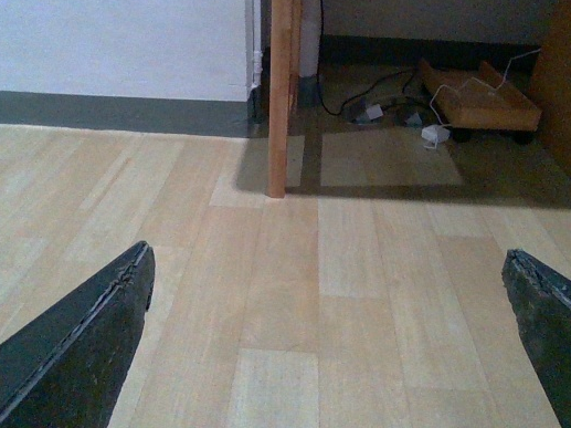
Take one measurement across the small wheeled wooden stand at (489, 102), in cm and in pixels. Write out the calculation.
Actual span ≈ 28.0 cm
Endpoints: (434, 100), (533, 104)
Span in pixels = sqrt((533 - 434)^2 + (104 - 100)^2) = 99 px
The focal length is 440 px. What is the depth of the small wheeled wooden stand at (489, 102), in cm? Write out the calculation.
Distance from the camera = focal length * actual span / span in pixels = 440 * 28.0 / 99 = 124.4 cm
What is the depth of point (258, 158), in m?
1.170
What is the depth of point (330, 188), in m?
1.061
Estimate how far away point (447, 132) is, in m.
1.290
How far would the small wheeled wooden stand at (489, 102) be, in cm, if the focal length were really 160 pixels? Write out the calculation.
Distance from the camera = focal length * actual span / span in pixels = 160 * 28.0 / 99 = 45.3 cm
